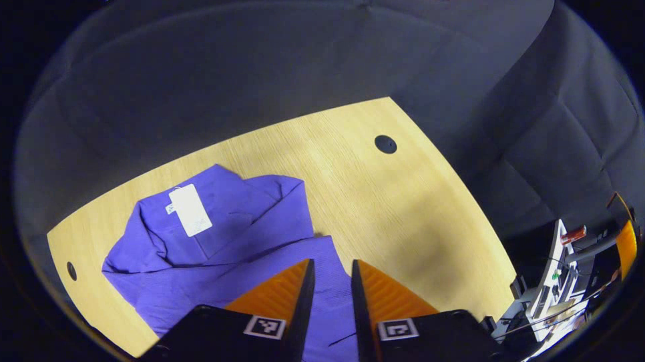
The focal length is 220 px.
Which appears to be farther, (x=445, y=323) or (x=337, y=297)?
(x=337, y=297)

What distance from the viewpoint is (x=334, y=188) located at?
422 millimetres

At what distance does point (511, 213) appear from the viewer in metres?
0.69

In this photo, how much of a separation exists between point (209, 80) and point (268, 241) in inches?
11.89

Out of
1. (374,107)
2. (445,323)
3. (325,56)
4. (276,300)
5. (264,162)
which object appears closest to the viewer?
(445,323)

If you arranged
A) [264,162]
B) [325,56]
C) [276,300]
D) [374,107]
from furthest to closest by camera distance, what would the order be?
[374,107]
[264,162]
[325,56]
[276,300]

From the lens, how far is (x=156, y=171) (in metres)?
0.36

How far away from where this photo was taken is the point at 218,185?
1.207ft

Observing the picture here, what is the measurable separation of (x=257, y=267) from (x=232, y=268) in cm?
4.4

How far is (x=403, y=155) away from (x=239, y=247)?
0.43 meters

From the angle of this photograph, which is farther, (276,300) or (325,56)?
(325,56)

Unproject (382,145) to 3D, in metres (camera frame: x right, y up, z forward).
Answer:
(0.145, 0.098, 0.499)

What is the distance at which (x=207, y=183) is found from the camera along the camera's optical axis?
1.204ft

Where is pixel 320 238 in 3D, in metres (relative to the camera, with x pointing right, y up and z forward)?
(-0.004, -0.107, 0.338)

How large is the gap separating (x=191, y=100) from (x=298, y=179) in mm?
246

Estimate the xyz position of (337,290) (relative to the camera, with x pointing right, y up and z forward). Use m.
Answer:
(0.023, -0.205, 0.309)

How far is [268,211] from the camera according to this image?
0.36 meters

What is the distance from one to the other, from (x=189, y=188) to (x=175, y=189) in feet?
0.12

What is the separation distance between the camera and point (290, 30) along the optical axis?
217 millimetres

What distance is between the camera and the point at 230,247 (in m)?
0.32

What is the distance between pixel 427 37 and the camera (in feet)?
0.98

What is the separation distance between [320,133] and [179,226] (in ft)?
1.23

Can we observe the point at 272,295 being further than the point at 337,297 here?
No
